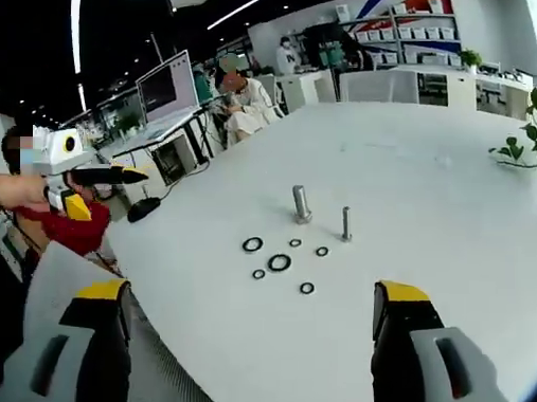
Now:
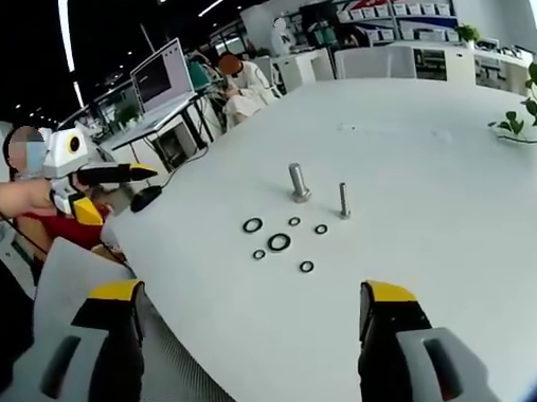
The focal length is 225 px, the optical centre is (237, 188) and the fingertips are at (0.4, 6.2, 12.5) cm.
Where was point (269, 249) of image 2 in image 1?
[269, 270]
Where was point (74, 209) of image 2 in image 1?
[66, 205]
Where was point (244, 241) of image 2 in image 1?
[243, 260]
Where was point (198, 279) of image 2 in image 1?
[195, 294]
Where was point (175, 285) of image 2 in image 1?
[171, 298]
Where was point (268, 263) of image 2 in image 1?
[267, 284]
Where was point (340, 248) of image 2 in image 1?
[341, 270]
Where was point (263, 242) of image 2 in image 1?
[263, 262]
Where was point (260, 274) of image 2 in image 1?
[258, 294]
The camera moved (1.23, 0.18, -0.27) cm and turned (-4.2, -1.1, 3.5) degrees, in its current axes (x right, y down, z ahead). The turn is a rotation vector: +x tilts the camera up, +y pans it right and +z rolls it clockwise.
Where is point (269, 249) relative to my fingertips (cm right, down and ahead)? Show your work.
Match in image 1: (269, 270)
Lens distortion: small
Without the rotation = (269, 270) rotated by (4.2, 1.1, -3.5) degrees = (277, 250)
Shift in x = 277 - 269 = 8 px, too small to triangulate
Depth by eye ≈ 32.5 cm
Right of the camera ≈ 4.8 cm
Down from the camera ≈ 9.2 cm
From the fingertips = (right, down, depth) - fingertips = (4.8, 9.2, 32.5) - (0.4, 6.2, 12.5) = (4.4, 3.0, 20.0) cm
Would closing now pinch that exact spot? no
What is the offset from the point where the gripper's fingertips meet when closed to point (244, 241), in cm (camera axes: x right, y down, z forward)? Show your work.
Match in image 1: (243, 260)
Lens distortion: small
Without the rotation = (243, 260) rotated by (4.2, 1.1, -3.5) degrees = (251, 242)
Shift in x = 251 - 244 = 7 px, too small to triangulate
Depth by eye ≈ 35.9 cm
Right of the camera = (x - centre x) · depth / focal length = (244 - 237) · 35.9 / 225 = 1.1 cm
Down from the camera = (y - centre y) · depth / focal length = (241 - 188) · 35.9 / 225 = 8.5 cm
From the fingertips = (right, down, depth) - fingertips = (1.1, 8.5, 35.9) - (0.4, 6.2, 12.5) = (0.7, 2.3, 23.4) cm
Would closing now pinch that exact spot? no
